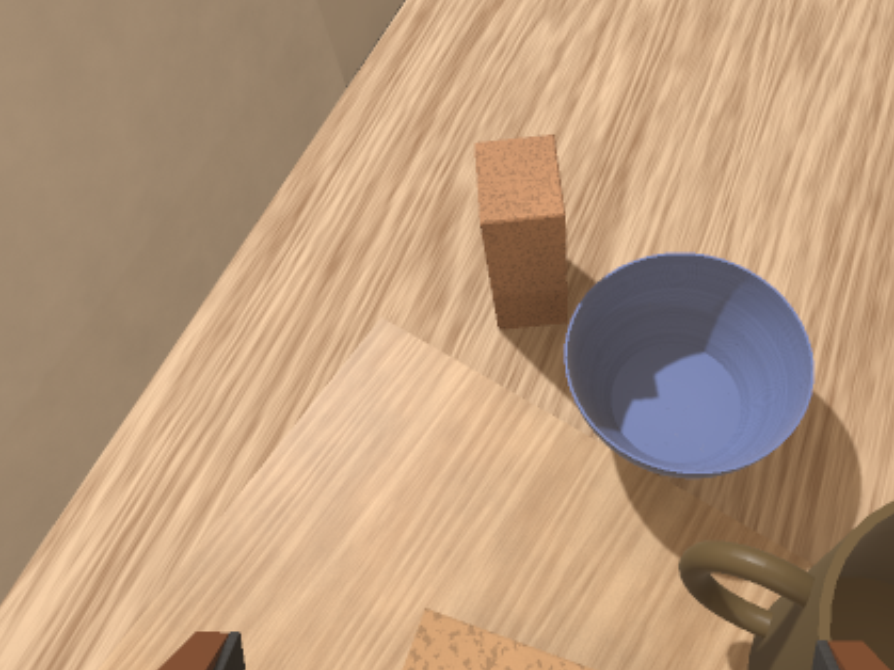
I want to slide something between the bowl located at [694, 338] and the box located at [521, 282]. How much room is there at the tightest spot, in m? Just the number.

0.015

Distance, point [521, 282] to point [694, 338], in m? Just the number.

0.084

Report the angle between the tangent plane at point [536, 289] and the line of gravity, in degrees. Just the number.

0

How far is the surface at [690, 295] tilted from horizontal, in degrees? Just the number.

67

